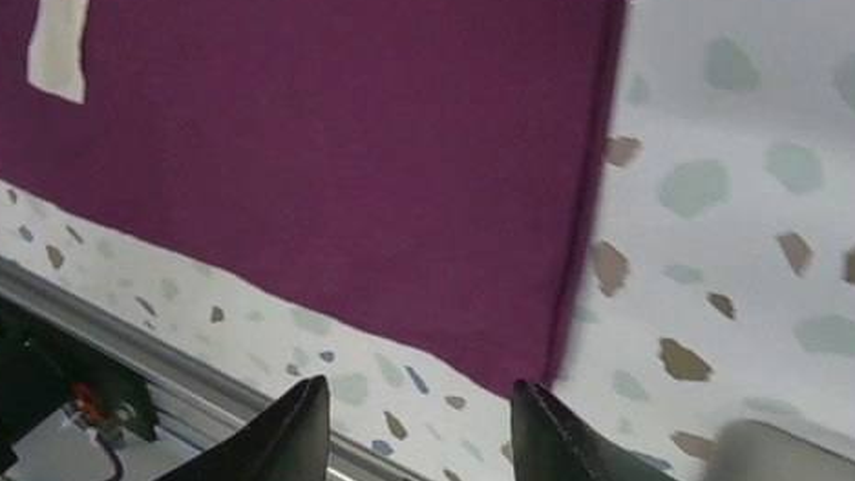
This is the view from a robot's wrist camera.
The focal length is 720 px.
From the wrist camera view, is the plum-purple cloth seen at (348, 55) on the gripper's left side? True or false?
True.
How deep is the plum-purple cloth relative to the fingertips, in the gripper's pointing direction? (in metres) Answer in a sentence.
The gripper's remaining advance to be level with the plum-purple cloth is 0.127 m.
